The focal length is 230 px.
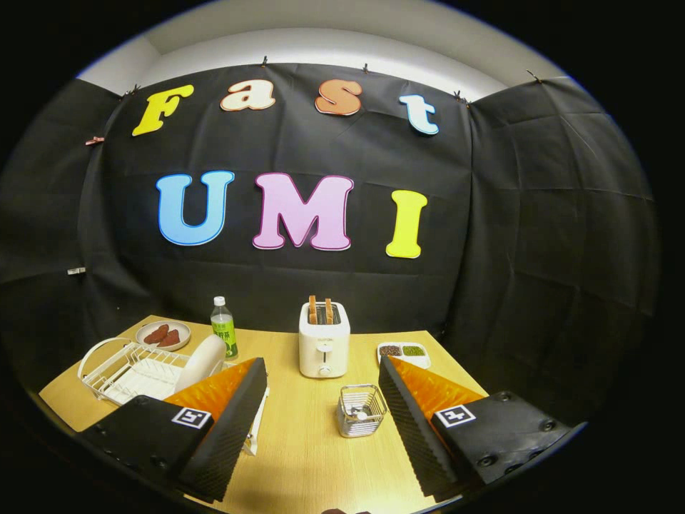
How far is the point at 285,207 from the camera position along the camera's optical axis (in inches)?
30.19

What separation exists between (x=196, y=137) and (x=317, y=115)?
0.480 metres

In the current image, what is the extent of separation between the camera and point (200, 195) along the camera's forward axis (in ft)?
2.282

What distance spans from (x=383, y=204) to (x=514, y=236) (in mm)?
570

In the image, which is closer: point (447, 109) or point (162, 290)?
point (162, 290)

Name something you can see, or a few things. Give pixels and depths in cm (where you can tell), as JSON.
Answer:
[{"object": "dish rack", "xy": [130, 370]}, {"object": "pale wall", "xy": [329, 43]}, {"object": "light wooden desk", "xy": [299, 443]}, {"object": "plate", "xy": [201, 361]}, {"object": "wire basket", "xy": [361, 410]}, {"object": "toaster", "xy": [324, 349], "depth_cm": 47.2}]

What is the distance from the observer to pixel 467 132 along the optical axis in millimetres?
894

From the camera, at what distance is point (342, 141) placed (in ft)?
2.562

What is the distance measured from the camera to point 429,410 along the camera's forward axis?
0.075 metres

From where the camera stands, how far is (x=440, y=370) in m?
0.554

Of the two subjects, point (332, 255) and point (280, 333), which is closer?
point (280, 333)

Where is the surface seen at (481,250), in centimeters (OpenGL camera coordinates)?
(61.7, 3.7, -90.9)

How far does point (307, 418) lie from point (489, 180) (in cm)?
118.0

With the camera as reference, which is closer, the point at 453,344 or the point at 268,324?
the point at 268,324

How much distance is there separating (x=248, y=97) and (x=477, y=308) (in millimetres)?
1416

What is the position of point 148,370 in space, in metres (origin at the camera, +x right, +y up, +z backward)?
(-0.488, -0.328, -0.365)

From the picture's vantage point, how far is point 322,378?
0.518m

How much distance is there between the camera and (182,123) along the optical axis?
2.073 feet
